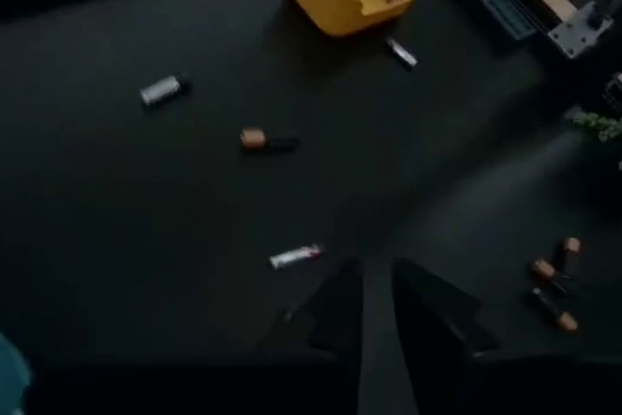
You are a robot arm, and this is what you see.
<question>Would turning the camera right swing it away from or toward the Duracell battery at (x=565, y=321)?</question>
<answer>toward</answer>
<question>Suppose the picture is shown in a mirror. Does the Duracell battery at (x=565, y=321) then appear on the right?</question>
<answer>no</answer>
